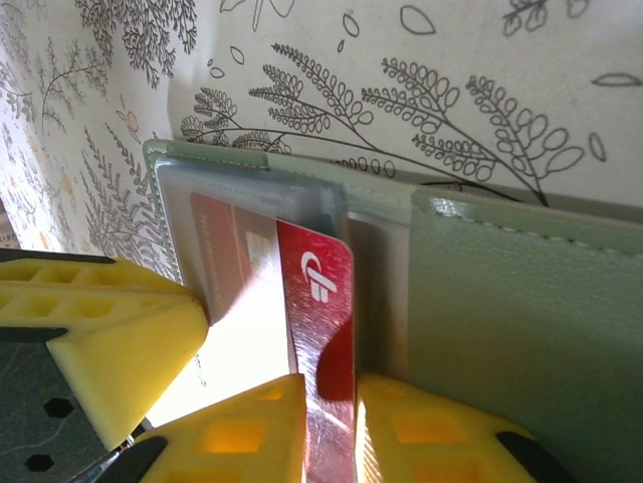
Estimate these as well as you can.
Now find how far the card holder @ column 521, row 302 is from the floral tablecloth @ column 452, row 60.
A. 3.8 cm
B. 1.8 cm
-> A.
Can you tell if the floral tablecloth @ column 452, row 60 is more than 10 cm away from the camera?
A. Yes
B. No
-> B.
Say whether the red credit card @ column 324, row 277 is located less than 20 cm from the camera that shot this.
A. Yes
B. No
-> A.
Tell me how far into the scene the card holder @ column 521, row 302 sits, measured from the camera.
A. 2.1 cm
B. 6.0 cm
C. 3.6 cm
-> B.
